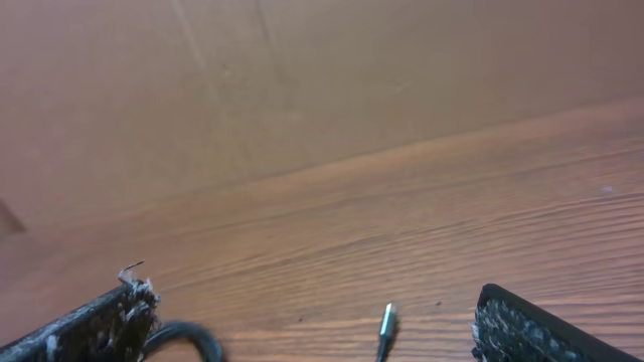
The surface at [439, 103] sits 57.1 centimeters from the camera.
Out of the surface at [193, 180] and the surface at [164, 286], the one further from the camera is the surface at [193, 180].
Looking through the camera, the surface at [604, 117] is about 48.0 centimeters away.
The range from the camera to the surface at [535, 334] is 7.1 centimeters.
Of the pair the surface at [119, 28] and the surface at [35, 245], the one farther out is the surface at [35, 245].
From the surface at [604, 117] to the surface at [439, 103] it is 23.5 centimeters.
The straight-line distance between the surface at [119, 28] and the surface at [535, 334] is 73.7 centimeters.
